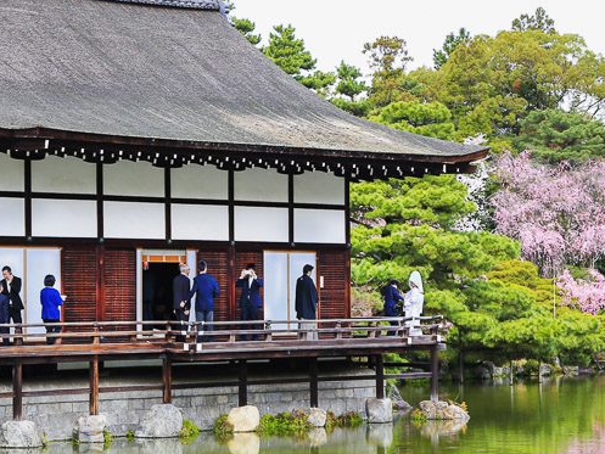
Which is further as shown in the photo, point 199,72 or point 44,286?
point 199,72

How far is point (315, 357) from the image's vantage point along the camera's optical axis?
84.3ft

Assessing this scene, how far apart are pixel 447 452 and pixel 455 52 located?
3936 centimetres

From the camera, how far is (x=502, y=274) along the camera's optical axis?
4334 cm

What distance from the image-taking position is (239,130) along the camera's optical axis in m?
25.8

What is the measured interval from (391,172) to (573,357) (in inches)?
659

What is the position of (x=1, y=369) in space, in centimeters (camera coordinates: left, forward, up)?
(465, 2322, -220)

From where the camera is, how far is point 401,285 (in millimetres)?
33856

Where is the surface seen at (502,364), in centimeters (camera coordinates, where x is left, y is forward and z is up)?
(-522, 4000, -360)

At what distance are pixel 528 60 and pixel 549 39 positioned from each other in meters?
2.66

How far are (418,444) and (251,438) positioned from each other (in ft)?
8.79

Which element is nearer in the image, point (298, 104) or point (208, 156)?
point (208, 156)

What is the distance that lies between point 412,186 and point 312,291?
10.0 m

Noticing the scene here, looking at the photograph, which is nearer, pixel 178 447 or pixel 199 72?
pixel 178 447

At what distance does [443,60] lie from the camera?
66.6 m

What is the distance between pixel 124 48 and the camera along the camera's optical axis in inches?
1128

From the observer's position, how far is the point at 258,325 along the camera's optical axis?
87.3ft

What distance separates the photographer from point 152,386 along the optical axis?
79.7ft

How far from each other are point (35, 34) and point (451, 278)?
12647 mm

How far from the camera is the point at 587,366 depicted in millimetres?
43693

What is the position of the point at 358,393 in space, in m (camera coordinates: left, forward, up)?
(-1.00, 27.25, -2.99)
